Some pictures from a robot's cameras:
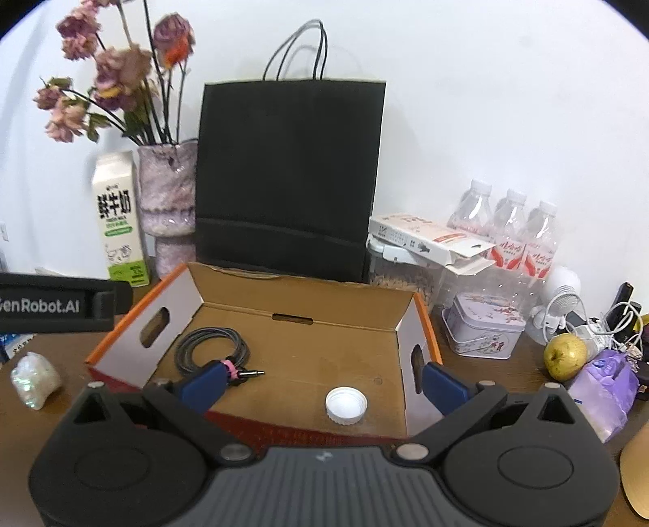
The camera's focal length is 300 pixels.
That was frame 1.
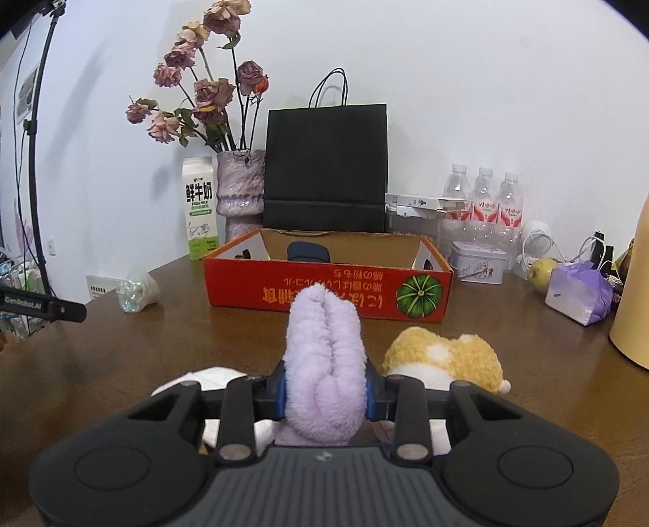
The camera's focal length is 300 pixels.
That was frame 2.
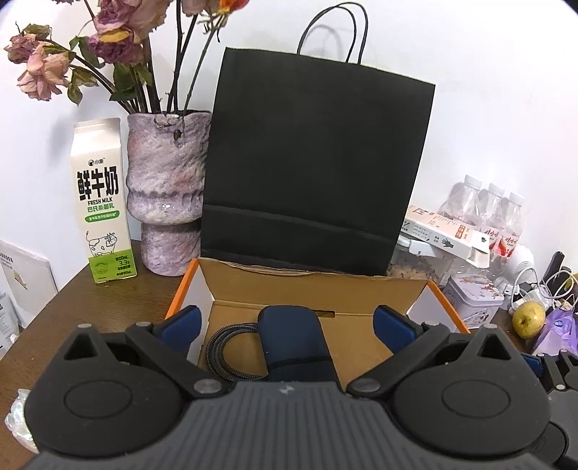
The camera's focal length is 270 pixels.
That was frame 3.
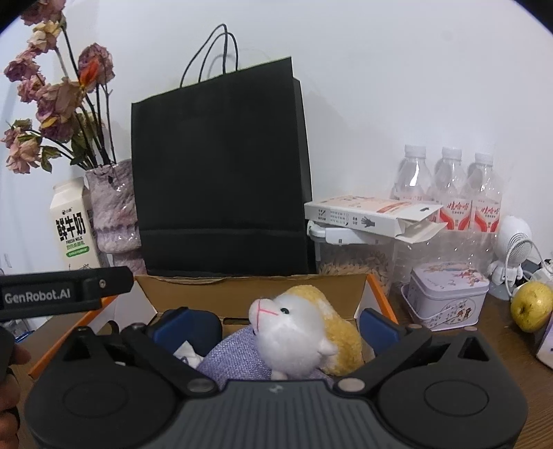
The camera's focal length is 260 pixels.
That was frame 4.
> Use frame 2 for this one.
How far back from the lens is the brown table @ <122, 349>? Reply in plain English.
Depth: 29.5 cm.
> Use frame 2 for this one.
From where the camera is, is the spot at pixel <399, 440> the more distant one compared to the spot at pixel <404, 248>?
no
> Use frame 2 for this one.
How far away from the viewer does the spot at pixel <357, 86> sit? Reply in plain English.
Close to 57.2 cm.
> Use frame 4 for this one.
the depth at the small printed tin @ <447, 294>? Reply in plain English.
I'd estimate 25.5 cm.
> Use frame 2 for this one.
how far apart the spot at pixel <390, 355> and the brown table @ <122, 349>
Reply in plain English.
About 30.0 cm, straight-line.
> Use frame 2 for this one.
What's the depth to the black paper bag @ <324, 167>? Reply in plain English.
Depth: 55.6 cm.
